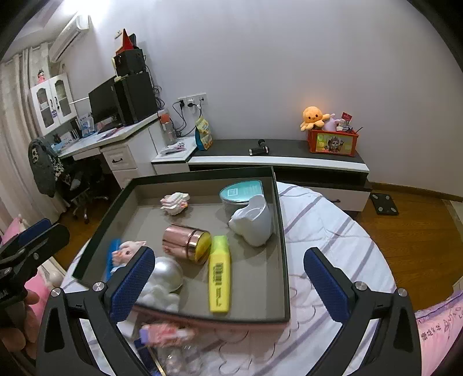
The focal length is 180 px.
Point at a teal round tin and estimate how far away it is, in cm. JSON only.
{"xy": [242, 192], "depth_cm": 27.4}
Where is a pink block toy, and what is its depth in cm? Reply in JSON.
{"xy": [165, 333], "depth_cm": 12.3}
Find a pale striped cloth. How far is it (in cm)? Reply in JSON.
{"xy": [324, 220], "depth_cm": 24.9}
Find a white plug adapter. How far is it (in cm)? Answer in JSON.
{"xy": [255, 220], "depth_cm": 21.1}
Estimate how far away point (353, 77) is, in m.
0.762
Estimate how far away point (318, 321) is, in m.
0.143
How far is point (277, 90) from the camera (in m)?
1.014
